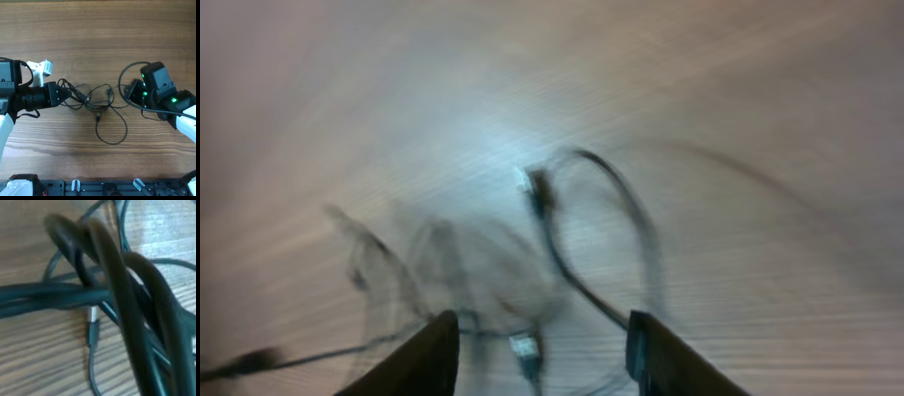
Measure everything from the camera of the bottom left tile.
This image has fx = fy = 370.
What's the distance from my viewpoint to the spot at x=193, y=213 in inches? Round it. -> Around 14 in
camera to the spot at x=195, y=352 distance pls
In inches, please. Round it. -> Around 15 in
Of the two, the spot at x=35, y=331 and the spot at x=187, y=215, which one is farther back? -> The spot at x=187, y=215
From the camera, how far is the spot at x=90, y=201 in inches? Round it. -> Around 12 in
